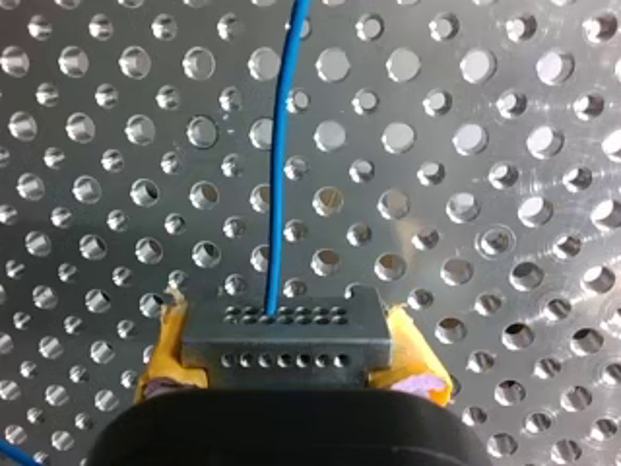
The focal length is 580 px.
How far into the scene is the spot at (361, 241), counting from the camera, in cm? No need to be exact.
19 centimetres
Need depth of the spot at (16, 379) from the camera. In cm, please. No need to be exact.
22 centimetres
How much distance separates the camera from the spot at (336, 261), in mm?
189 millimetres
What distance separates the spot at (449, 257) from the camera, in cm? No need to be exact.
18 centimetres
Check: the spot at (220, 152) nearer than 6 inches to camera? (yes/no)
no
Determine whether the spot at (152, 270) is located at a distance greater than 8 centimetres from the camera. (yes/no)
yes
